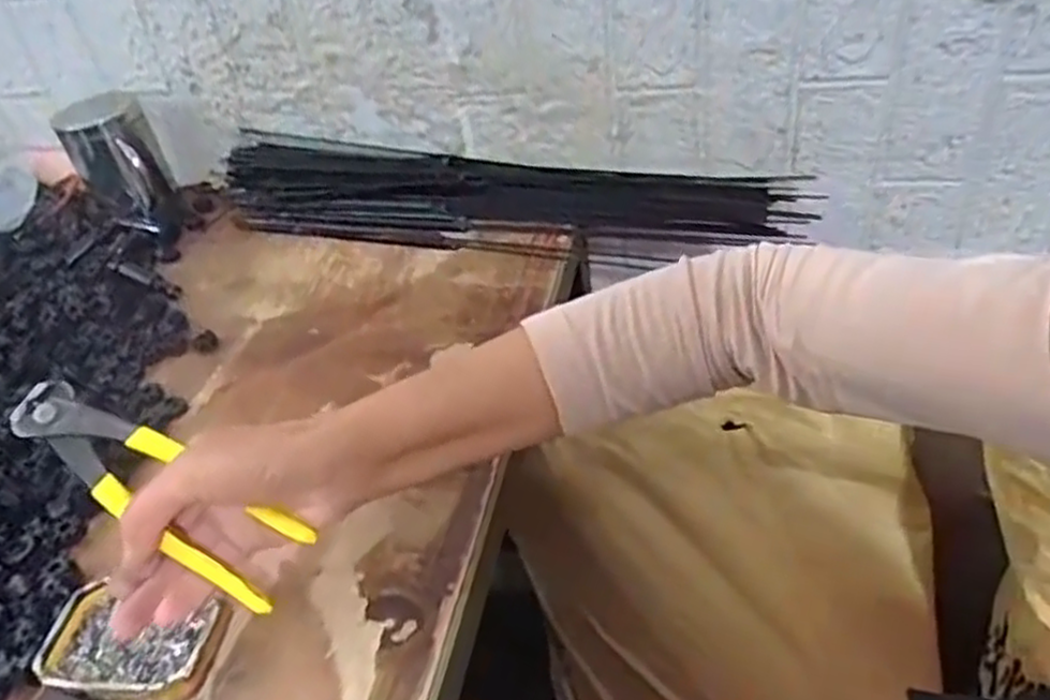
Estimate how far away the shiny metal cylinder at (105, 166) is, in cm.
74.3
